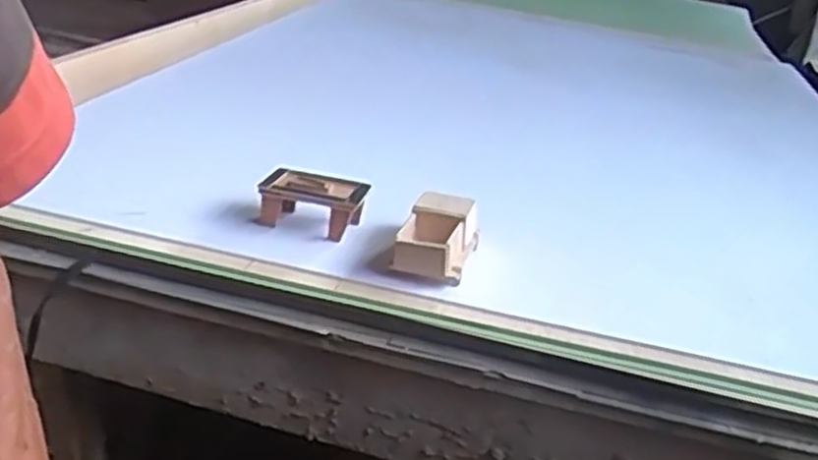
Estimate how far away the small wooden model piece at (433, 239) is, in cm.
81.7
